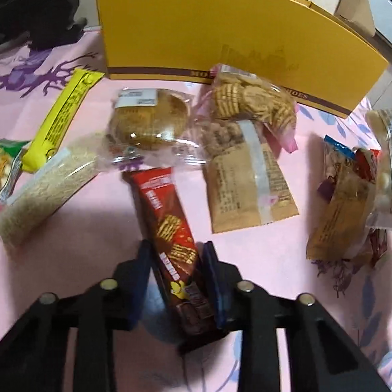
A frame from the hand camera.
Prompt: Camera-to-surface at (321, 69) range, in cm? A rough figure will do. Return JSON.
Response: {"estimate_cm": 17}

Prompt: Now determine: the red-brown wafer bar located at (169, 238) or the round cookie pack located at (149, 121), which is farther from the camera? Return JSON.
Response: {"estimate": "round cookie pack"}

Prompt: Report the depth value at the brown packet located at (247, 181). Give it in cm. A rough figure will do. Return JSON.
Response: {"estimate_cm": 14}

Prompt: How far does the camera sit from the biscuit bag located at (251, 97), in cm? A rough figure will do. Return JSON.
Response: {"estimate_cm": 15}

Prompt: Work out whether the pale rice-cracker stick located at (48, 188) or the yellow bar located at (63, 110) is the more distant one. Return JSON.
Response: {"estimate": "yellow bar"}

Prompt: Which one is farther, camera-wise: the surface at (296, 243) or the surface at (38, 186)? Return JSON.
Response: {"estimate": "surface at (296, 243)"}

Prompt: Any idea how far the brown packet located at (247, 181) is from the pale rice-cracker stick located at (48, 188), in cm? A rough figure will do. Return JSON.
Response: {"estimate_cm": 13}

